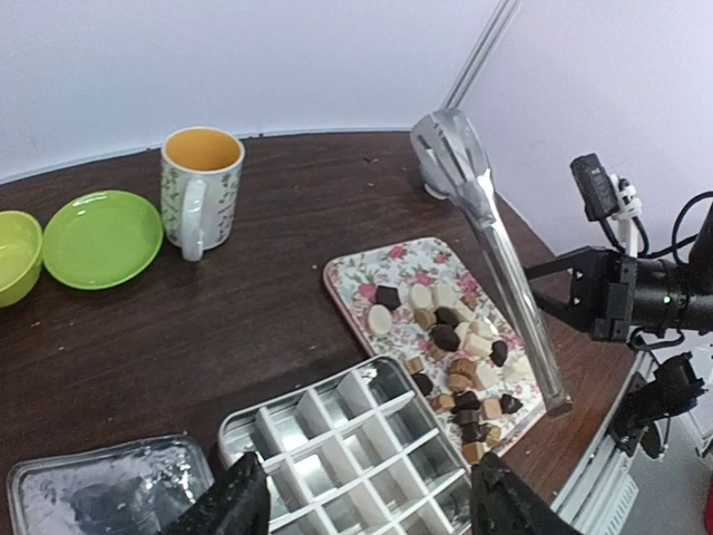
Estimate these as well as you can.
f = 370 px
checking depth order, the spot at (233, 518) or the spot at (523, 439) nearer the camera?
spot at (233, 518)
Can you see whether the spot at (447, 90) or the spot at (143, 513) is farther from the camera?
spot at (447, 90)
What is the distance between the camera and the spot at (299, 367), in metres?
0.372
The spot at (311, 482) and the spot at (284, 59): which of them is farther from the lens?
spot at (284, 59)
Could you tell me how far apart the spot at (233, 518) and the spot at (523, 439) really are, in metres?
0.435
